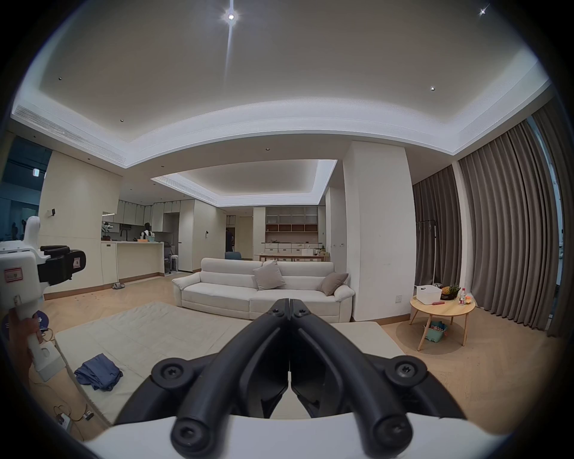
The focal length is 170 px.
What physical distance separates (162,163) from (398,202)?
363.5 centimetres

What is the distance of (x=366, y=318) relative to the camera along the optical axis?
175.4 cm

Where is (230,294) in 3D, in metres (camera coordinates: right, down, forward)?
(-0.774, 0.895, 2.161)

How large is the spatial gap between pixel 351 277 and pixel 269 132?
210.6 centimetres

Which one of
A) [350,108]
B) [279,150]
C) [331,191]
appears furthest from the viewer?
[331,191]

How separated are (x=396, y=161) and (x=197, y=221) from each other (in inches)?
214.79

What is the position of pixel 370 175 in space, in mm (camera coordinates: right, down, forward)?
(1014, -665, 1847)

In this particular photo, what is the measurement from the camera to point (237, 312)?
2055 millimetres

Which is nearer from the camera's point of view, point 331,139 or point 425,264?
point 331,139

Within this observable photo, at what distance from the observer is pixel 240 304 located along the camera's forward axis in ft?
6.743

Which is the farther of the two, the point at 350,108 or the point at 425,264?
the point at 425,264

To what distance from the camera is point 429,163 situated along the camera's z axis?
2090 millimetres

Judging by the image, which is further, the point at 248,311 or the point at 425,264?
the point at 425,264

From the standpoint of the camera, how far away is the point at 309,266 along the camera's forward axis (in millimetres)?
2583

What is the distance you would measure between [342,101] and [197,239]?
5.343 meters

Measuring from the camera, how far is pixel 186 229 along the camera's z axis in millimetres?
4869

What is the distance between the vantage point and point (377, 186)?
6.014 feet

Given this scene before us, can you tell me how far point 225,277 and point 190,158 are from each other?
2.040m

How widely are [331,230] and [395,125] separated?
2613 mm

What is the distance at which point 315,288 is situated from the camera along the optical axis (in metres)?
2.382

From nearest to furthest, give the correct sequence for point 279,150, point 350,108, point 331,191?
point 350,108, point 279,150, point 331,191

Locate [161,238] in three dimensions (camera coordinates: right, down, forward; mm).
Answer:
(-4336, 282, 4890)

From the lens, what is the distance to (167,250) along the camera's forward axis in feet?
15.115
